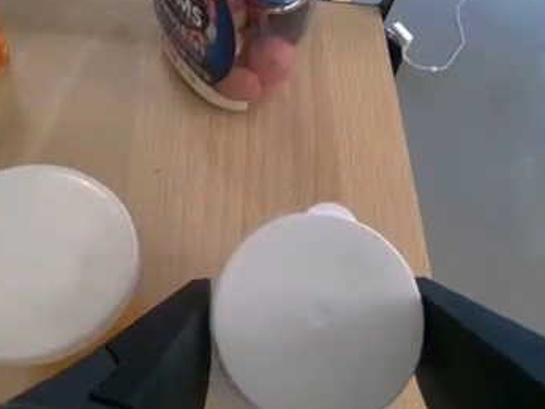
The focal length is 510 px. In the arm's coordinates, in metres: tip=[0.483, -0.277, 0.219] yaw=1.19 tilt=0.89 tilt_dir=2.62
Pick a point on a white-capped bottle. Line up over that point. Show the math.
White-capped bottle: pixel (316, 313)
Going straight down, the gripper lands at: (317, 297)
Gap right in the picture ≈ -0.006 m
Gap up in the picture ≈ -0.010 m
Picture right, in the arm's axes = (cos(yaw), sin(yaw)) = (cos(1.19), sin(1.19)) = (0.372, 0.928)
Picture up, in the arm's axes = (-sin(yaw), cos(yaw)) = (-0.928, 0.372)
Move = gap right · picture right + gap up · picture up = -0.006 · (0.372, 0.928) + (-0.010) · (-0.928, 0.372) = (0.007, -0.009) m
New position = tip + move = (0.483, -0.277) + (0.007, -0.009) = (0.490, -0.286) m
Length of the move = √(0.007² + (-0.009)²) = 0.011 m
Lined up already (within 0.02 m)? 0.011 < 0.02, so yes
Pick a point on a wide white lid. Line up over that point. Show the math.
Wide white lid: pixel (30, 256)
Going straight down, the gripper lands at: (317, 297)
Gap right in the picture ≈ -0.061 m
Gap up in the picture ≈ 0.007 m
Picture right, in the arm's axes = (cos(yaw), sin(yaw)) = (cos(1.19), sin(1.19)) = (0.372, 0.928)
Picture up, in the arm's axes = (-sin(yaw), cos(yaw)) = (-0.928, 0.372)
Move = gap right · picture right + gap up · picture up = -0.061 · (0.372, 0.928) + 0.007 · (-0.928, 0.372) = (-0.029, -0.054) m
New position = tip + move = (0.483, -0.277) + (-0.029, -0.054) = (0.454, -0.331) m
Length of the move = √((-0.029)² + (-0.054)²) = 0.061 m
Lined up already (within 0.02 m)? 0.061 ≥ 0.02, so no
